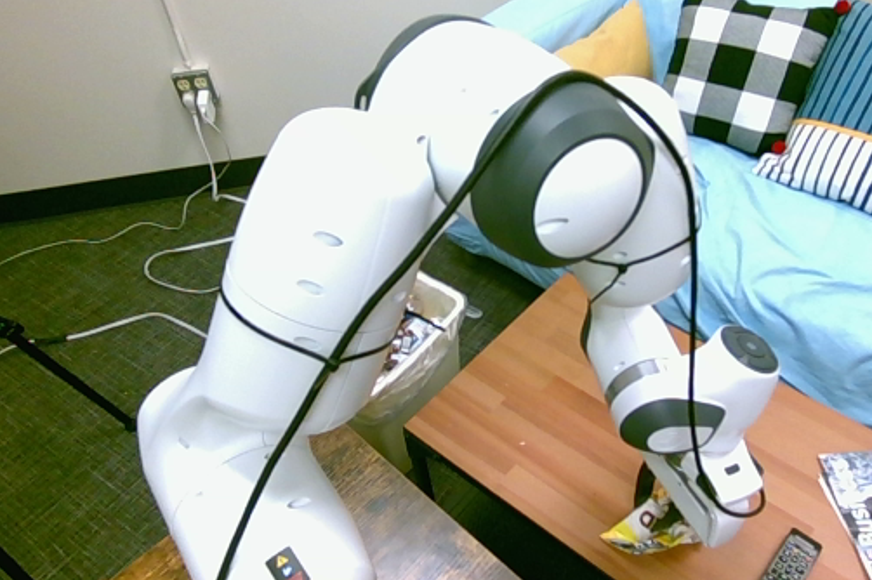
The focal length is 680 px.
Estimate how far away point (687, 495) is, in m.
0.82
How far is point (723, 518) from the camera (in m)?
0.76
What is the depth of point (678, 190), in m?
0.46
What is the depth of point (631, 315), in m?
0.74
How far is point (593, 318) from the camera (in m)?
0.74
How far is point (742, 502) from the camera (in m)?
0.77
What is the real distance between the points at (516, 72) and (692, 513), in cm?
61.8
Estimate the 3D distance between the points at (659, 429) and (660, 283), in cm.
20.9
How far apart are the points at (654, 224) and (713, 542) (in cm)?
47.5
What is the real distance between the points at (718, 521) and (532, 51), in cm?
58.1
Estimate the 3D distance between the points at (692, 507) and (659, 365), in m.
0.23
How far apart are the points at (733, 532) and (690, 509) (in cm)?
5.6
